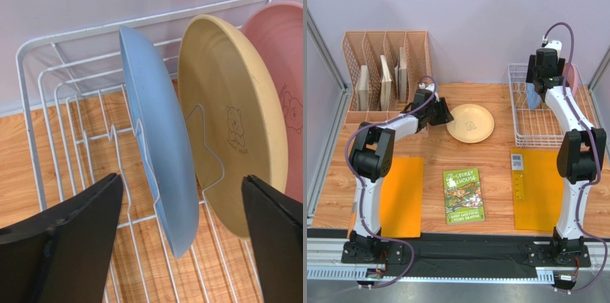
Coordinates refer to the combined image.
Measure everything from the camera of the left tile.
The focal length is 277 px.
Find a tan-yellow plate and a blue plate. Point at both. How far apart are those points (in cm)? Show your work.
Tan-yellow plate: at (232, 124), depth ≈ 24.6 cm
Blue plate: at (165, 155), depth ≈ 15.8 cm
Gap in the image plane ≈ 6.0 cm
Depth gap = 24.6 - 15.8 = 8.8 cm
Straight-line distance = √(gap in the image plane² + depth gap²) = √(6.0² + 8.8²) = 10.7 cm
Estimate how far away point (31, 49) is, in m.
0.267
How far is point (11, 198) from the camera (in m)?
0.323
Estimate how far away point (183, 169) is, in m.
0.165
